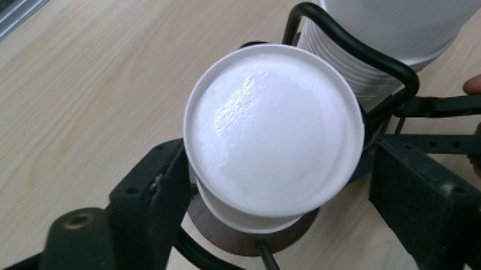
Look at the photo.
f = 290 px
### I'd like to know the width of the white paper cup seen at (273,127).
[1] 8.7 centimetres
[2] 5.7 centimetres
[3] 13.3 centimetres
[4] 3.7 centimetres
[2] 5.7 centimetres

